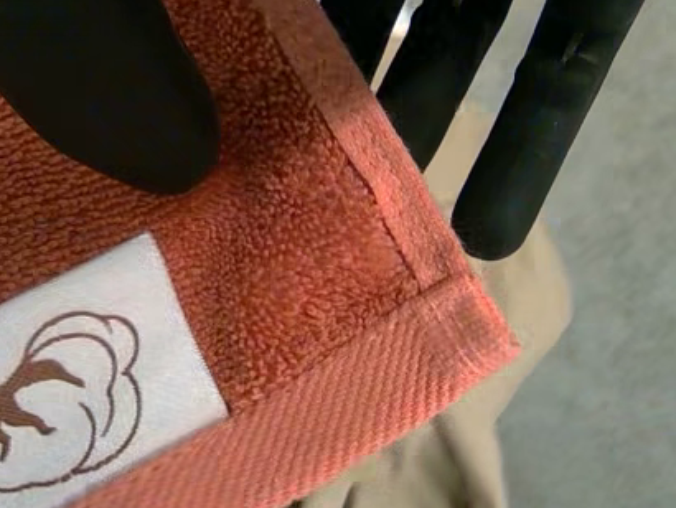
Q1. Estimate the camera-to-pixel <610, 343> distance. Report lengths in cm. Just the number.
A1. 68.0

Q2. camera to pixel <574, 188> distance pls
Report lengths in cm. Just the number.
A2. 62.6

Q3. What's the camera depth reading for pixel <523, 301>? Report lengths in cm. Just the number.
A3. 37.3

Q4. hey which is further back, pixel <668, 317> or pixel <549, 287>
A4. pixel <668, 317>

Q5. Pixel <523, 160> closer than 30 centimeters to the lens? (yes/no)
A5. Yes

